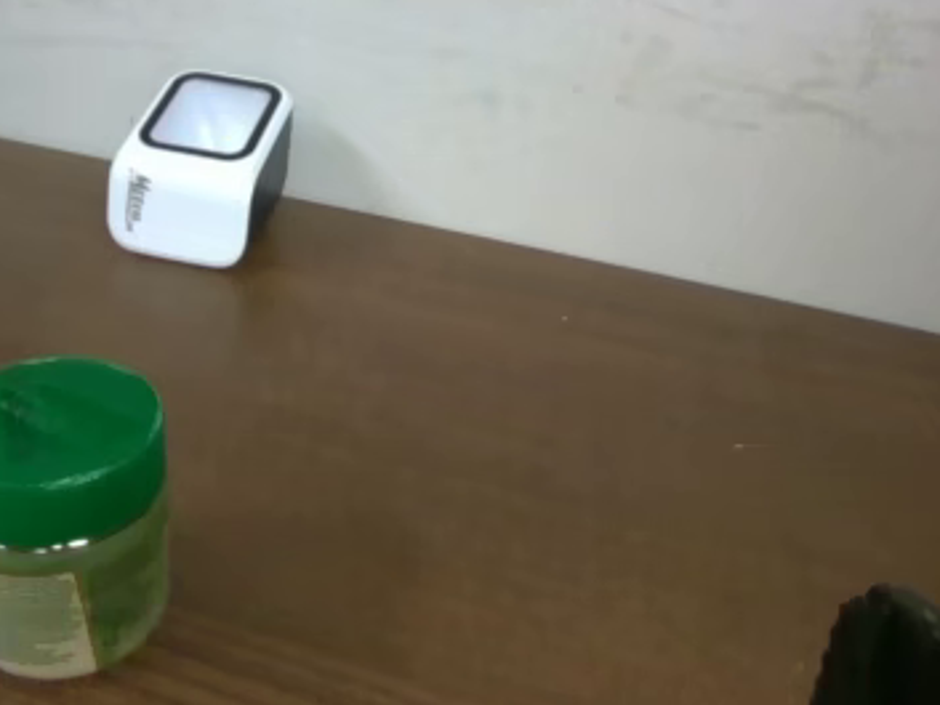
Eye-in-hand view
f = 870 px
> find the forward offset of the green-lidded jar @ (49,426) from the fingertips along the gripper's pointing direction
Approximately 15cm
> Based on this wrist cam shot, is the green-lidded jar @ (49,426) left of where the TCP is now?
Yep
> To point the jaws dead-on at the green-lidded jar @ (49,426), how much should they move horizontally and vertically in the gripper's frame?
10cm to the left / 7cm down
